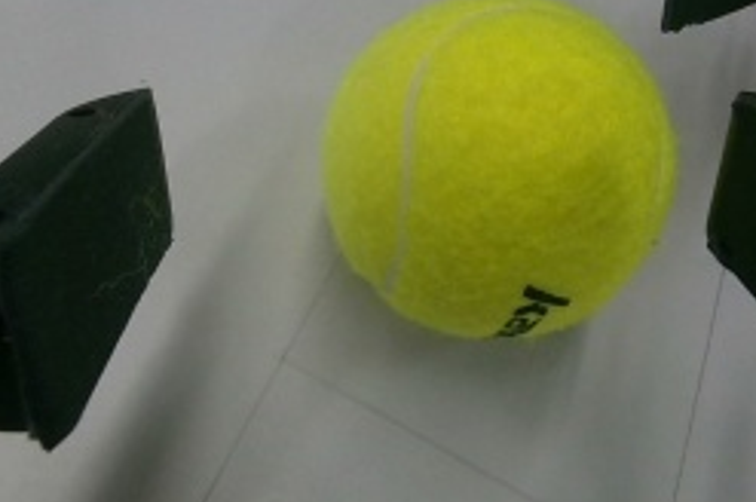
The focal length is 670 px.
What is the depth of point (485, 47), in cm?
10.5
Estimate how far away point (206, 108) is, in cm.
15.6
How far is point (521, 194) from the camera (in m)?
0.100
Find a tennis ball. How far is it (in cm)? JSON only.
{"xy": [500, 151], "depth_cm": 10.0}
